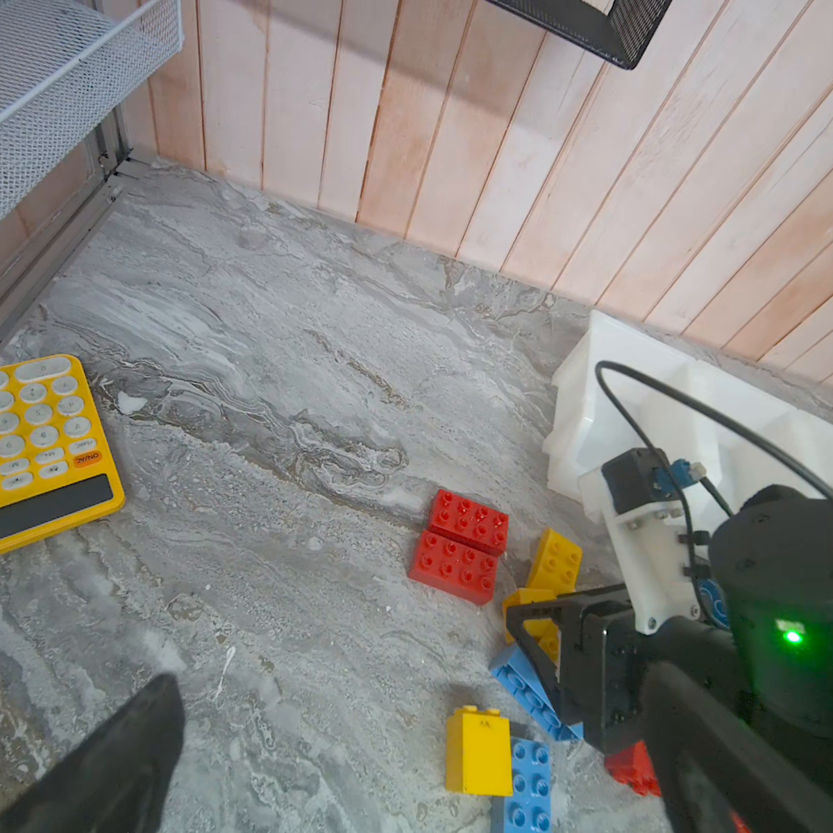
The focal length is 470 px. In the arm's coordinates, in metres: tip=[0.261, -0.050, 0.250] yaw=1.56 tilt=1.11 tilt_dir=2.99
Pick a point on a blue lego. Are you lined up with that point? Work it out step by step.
Blue lego: at (532, 693)
Where the gripper would land if lowered straight down: (301, 762)
Error right in the image ≈ 0.150 m
Error up in the image ≈ 0.037 m
Image right, in the arm's axes = (cos(yaw), sin(yaw)) = (cos(1.56), sin(1.56)) = (0.011, 1.000)
Image up, in the arm's axes = (-sin(yaw), cos(yaw)) = (-1.000, 0.011)
Move = error right · image right + error up · image up = 0.150 · (0.011, 1.000) + 0.037 · (-1.000, 0.011) = (-0.035, 0.150) m
Goal = tip + move = (0.261, -0.050) + (-0.035, 0.150) = (0.226, 0.100) m
Length of the move = √((-0.035)² + 0.150²) = 0.154 m
Lined up (within 0.02 m)? 0.154 ≥ 0.02, so no
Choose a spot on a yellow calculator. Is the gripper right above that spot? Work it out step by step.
Yellow calculator: at (26, 455)
Where the gripper would land if lowered straight down: (301, 762)
Error right in the image ≈ -0.204 m
Error up in the image ≈ 0.159 m
Image right, in the arm's axes = (cos(yaw), sin(yaw)) = (cos(1.56), sin(1.56)) = (0.011, 1.000)
Image up, in the arm's axes = (-sin(yaw), cos(yaw)) = (-1.000, 0.011)
Move = error right · image right + error up · image up = -0.204 · (0.011, 1.000) + 0.159 · (-1.000, 0.011) = (-0.161, -0.202) m
Goal = tip + move = (0.261, -0.050) + (-0.161, -0.202) = (0.100, -0.252) m
Length of the move = √((-0.161)² + (-0.202)²) = 0.258 m
Lined up (within 0.02 m)? 0.258 ≥ 0.02, so no
